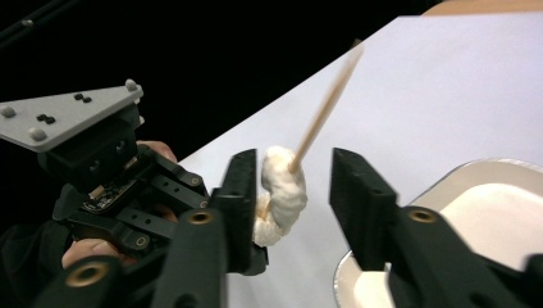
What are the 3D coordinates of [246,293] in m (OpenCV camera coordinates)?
(-0.019, 0.110, 0.219)

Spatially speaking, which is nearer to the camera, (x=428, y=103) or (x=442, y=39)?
(x=428, y=103)

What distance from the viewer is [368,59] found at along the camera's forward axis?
0.441 metres

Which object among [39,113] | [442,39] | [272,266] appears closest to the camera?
[39,113]

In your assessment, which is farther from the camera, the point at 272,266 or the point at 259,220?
the point at 272,266

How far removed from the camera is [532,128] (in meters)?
0.210

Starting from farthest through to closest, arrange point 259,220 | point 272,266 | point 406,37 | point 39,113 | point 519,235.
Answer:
1. point 406,37
2. point 272,266
3. point 519,235
4. point 39,113
5. point 259,220

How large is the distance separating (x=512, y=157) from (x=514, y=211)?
0.166ft

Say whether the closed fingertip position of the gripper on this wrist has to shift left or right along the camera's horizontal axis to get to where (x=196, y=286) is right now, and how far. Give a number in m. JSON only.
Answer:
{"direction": "left", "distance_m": 0.022}

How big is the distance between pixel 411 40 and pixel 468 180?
0.306m

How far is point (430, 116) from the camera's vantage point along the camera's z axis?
0.273 m

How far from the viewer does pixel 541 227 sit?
0.516ft

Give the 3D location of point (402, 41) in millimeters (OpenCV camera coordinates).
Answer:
(206, -175, 432)

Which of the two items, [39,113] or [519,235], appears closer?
[39,113]

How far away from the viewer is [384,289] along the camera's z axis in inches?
6.75

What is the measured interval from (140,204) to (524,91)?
0.323 metres

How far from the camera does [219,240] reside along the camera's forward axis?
0.062m

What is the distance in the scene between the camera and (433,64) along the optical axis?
0.340 meters

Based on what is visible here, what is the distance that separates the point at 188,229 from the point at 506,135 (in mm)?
255

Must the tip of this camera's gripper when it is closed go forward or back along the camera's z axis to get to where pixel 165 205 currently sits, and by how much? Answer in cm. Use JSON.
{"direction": "forward", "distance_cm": 7.3}

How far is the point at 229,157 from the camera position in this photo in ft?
1.341

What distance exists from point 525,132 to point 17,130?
0.322 metres

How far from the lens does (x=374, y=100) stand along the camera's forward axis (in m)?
0.342

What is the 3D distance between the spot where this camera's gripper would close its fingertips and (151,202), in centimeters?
11.4

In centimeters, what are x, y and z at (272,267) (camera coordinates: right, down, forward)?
(0.1, 9.2, 22.6)

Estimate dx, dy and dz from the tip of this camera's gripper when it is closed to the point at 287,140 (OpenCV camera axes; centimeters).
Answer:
(1.3, -2.4, 25.5)

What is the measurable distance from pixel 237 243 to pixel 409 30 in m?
0.505
